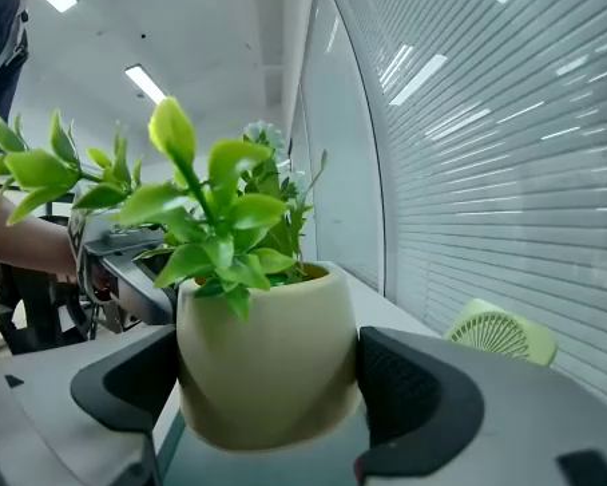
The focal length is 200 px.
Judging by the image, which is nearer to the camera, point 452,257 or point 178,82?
point 452,257

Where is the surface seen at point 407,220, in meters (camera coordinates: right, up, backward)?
(0.295, 0.061, -0.557)

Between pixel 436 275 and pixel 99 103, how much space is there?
442.0 centimetres

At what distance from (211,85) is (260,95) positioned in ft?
2.82

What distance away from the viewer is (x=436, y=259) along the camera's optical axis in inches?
17.60

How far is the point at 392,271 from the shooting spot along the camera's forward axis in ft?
2.09

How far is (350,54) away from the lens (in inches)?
24.47

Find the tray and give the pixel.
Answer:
(257,475)

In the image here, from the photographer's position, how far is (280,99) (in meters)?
3.17

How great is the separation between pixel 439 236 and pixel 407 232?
133 mm

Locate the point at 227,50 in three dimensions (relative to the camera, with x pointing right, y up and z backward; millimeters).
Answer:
(-888, 2513, -1860)

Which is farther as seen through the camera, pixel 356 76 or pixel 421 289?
pixel 356 76

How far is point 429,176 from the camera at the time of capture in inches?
17.09

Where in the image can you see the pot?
(268,370)

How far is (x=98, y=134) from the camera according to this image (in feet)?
6.39

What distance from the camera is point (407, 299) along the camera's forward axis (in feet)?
1.90

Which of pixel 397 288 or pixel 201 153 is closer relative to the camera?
pixel 397 288

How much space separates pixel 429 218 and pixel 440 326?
0.815ft

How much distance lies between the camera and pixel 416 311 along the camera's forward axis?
20.89 inches
